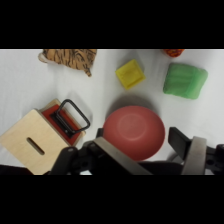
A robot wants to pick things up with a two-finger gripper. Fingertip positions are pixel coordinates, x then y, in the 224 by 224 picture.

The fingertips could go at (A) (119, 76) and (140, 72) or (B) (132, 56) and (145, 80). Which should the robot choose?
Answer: B

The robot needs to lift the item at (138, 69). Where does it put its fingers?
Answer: [[117, 83], [142, 66]]

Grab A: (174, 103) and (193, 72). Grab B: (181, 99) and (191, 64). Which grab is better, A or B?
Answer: B

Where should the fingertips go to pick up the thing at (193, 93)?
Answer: [[177, 98], [194, 65]]

